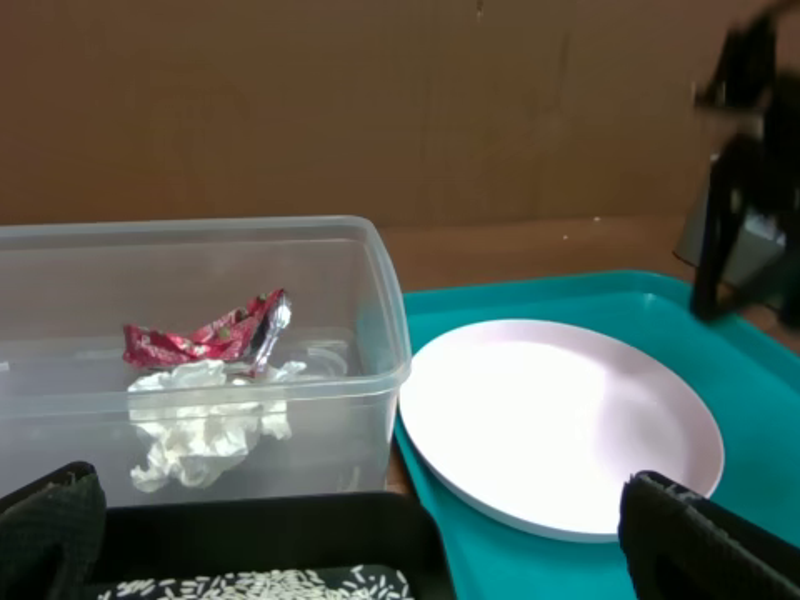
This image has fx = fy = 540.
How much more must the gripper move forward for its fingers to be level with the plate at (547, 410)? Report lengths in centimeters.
21.0cm

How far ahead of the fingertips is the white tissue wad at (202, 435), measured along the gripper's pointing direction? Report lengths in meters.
0.112m

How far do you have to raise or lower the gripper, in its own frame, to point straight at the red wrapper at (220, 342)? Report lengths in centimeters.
9.7cm down

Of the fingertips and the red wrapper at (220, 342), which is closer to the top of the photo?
the red wrapper at (220, 342)

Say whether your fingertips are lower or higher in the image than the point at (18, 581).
higher

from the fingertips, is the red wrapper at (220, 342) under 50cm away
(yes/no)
yes

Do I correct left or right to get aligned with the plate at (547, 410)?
right

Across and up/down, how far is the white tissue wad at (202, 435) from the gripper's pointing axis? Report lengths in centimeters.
6.9cm to the left and 8.2cm down

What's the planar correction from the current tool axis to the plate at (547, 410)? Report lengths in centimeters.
11.7cm to the right and 14.2cm down

